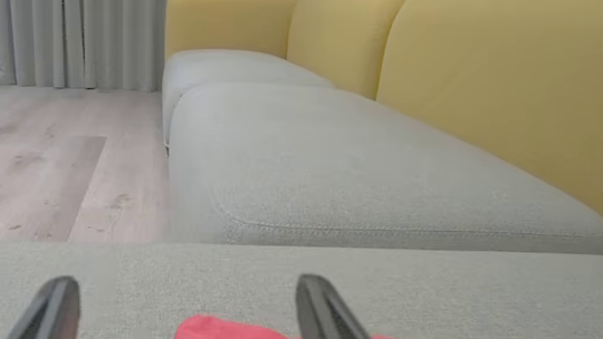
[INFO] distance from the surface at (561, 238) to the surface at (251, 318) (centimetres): 52.2
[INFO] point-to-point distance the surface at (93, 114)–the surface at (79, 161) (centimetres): 92.9
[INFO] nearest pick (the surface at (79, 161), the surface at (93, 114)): surface at (79, 161)
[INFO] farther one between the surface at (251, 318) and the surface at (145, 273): surface at (145, 273)
